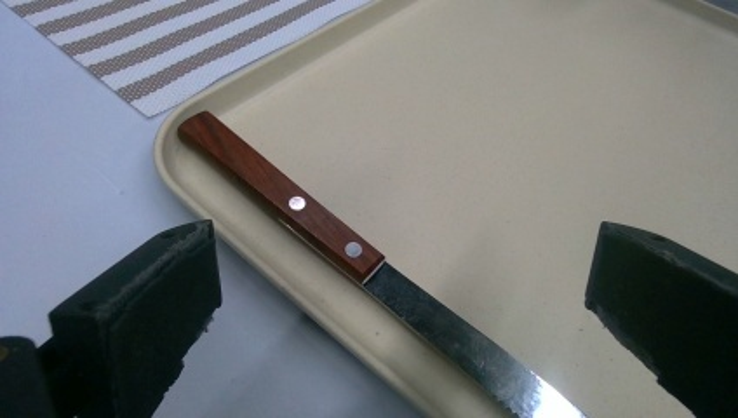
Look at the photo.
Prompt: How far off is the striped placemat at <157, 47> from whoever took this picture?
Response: ~0.196 metres

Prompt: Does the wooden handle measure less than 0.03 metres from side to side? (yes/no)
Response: Yes

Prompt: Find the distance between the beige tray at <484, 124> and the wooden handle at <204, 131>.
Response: ~0.134 metres

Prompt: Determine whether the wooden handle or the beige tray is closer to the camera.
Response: The wooden handle

